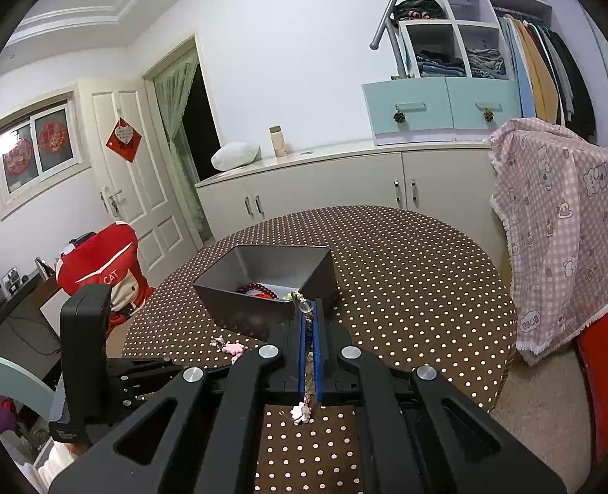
Q1. Which of the surface at (x=328, y=420) and the surface at (x=108, y=243) is at the front, depth-wise?
A1. The surface at (x=328, y=420)

Q2. What's the camera's distance to the surface at (x=464, y=243)?
A2. 30.2 centimeters

Q3. How far does the surface at (x=193, y=245) lie from the point of view of this shot?
A3. 234.1 centimeters

Q4. Is the surface at (x=267, y=251) in front of the surface at (x=166, y=262), as seen from the camera?
A4. Yep

Q5. The surface at (x=328, y=420) and the surface at (x=240, y=268): distance?
A5. 23.4 centimeters

Q6. What's the distance to the surface at (x=240, y=268) from the camera position?
A6. 33.1 centimeters

Q7. How far does the surface at (x=166, y=262) sit from the surface at (x=108, y=243)?
A7. 119.2 centimeters

